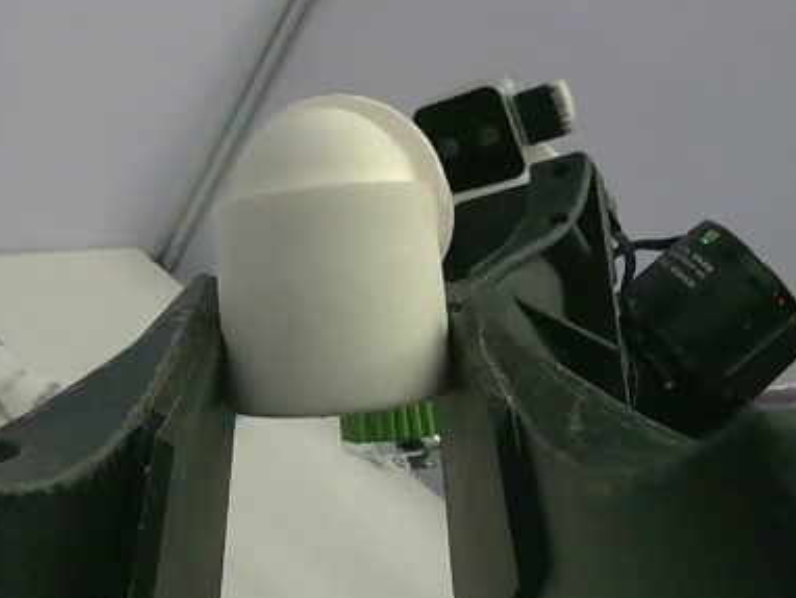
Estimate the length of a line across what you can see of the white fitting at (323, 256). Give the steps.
True span ~ 3.4 cm
Edges: (219, 256), (442, 256)
Span in the image = 442 - 219 = 223 px
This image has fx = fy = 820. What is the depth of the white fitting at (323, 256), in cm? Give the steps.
Depth = focal length * true span / span in the image = 820 * 3.4 / 223 = 12.5 cm
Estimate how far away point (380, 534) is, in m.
0.74
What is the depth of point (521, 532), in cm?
7.3
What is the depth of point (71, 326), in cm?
78.9
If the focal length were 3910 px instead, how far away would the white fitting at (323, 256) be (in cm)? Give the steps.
Depth = focal length * true span / span in the image = 3910 * 3.4 / 223 = 59.6 cm
